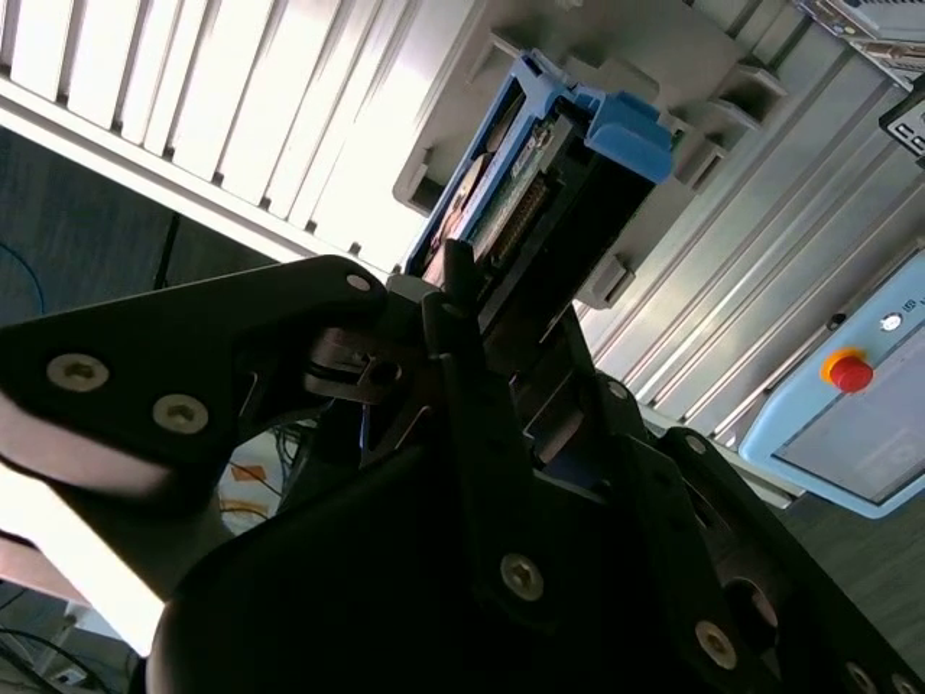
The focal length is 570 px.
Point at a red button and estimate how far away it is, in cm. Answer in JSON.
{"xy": [853, 375], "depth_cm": 46.6}
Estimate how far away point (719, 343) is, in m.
0.520
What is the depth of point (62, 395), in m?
0.067
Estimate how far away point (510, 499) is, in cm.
7.8
